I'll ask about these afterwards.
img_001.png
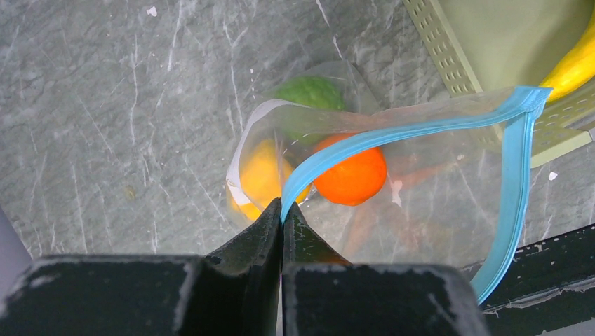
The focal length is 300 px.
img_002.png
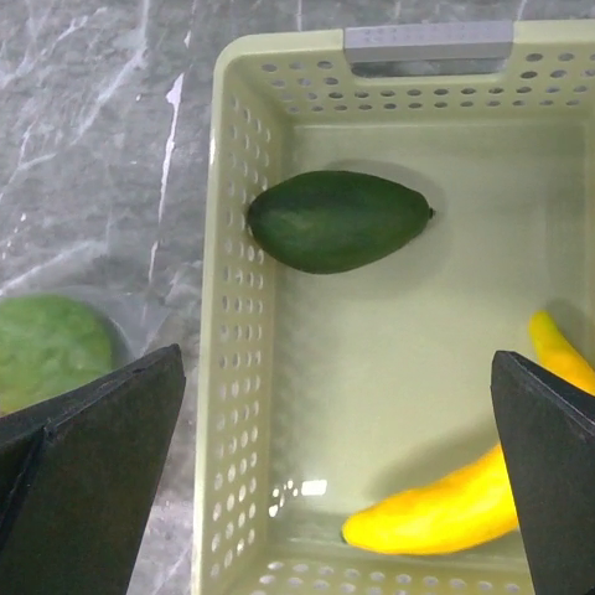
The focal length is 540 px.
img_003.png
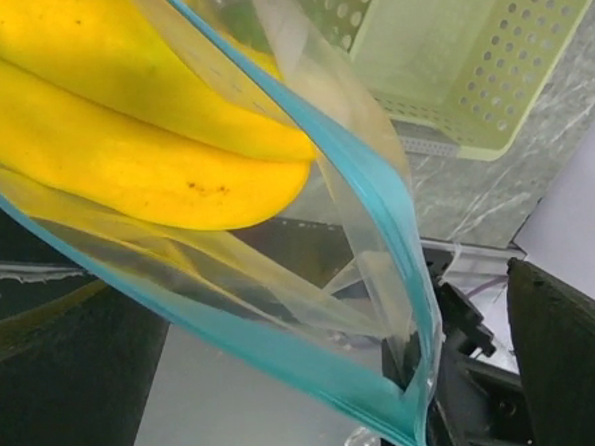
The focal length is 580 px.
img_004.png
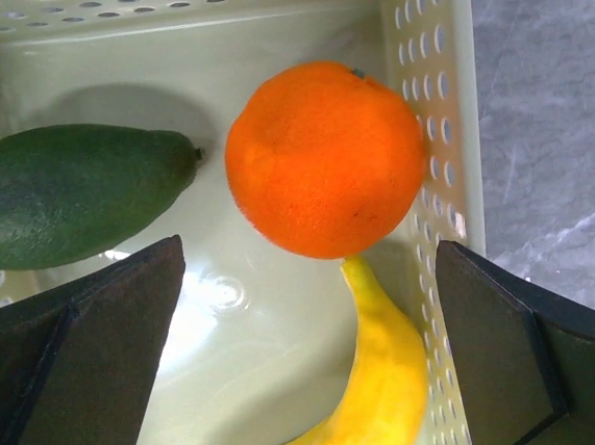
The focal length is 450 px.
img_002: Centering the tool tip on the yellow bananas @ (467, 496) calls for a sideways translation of 0.058 m to the right.
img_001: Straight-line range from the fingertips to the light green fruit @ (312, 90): 0.174 m.
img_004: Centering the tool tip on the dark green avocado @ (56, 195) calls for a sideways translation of 0.092 m to the left.
